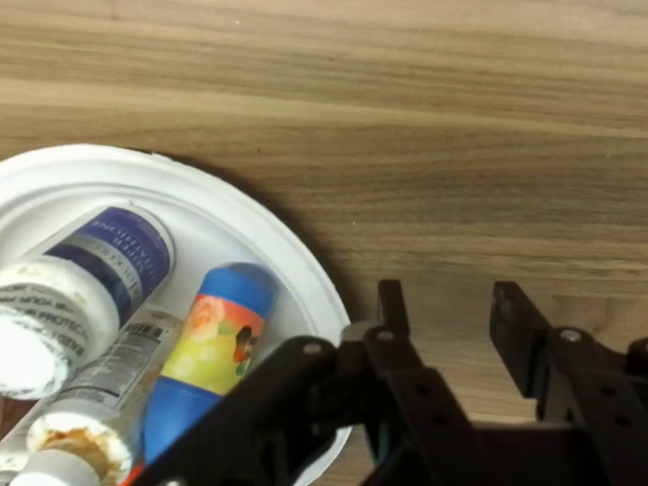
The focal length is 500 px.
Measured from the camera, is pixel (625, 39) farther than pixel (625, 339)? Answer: No
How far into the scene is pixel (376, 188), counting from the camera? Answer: About 21.8 centimetres from the camera.
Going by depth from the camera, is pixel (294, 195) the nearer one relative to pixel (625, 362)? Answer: No
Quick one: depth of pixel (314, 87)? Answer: Roughly 20.4 centimetres.
